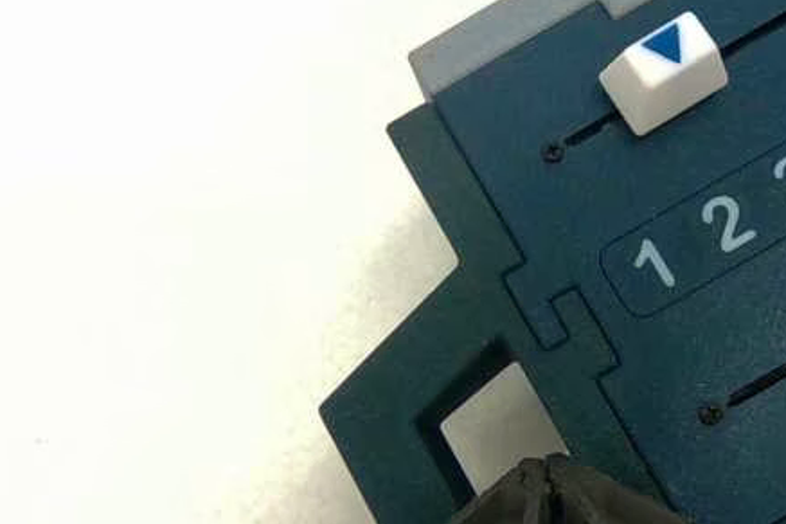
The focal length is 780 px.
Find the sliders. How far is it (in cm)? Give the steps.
Pixel: (660, 71)
Edges: (614, 104), (714, 44)
Size in pixels = √((714 − 614)² + (104 − 44)²) = 117 px
Physical size ≈ 1.9 cm
Distance from the camera = focal length × physical size ÷ size in pixels = 780 × 1.9 ÷ 117 = 12.7 cm
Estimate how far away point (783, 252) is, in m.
0.14
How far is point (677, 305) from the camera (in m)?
0.14
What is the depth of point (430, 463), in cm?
14.4
